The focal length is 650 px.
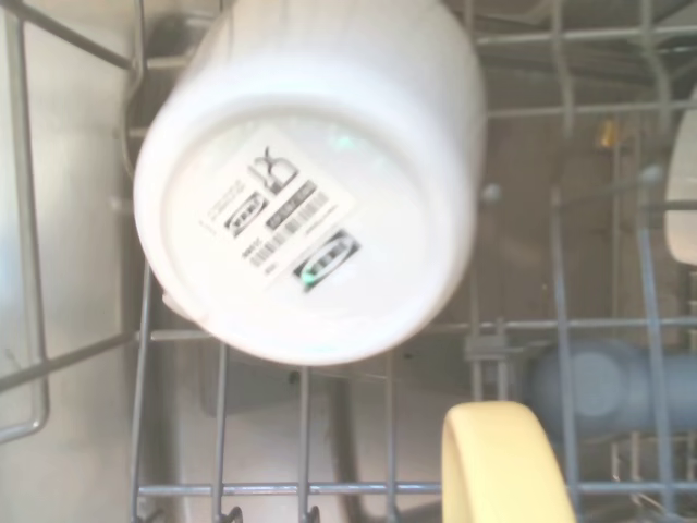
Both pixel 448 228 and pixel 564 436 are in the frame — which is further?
pixel 564 436

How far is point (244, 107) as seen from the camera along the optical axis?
0.145 metres

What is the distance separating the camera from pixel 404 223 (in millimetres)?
159

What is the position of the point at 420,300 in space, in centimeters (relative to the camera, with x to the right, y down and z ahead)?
(1.6, 0.9, 16.9)

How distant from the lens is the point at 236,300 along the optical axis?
0.572 ft

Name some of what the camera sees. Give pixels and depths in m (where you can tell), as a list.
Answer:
- rack wires [139,381]
- upturned white mug [310,175]: 0.155 m

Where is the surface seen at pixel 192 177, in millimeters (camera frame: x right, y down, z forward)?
(-40, -21, 156)

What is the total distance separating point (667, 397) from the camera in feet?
0.758

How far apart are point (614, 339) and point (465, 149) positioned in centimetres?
12.7

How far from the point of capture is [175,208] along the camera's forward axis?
0.161m

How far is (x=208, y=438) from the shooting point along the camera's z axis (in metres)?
0.389

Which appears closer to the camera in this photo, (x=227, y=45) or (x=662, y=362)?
(x=227, y=45)

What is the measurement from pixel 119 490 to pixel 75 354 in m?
0.179

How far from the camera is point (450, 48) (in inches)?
7.27

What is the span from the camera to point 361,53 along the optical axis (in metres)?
0.150

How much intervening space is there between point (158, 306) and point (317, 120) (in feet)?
0.574

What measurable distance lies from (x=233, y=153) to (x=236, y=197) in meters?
0.012
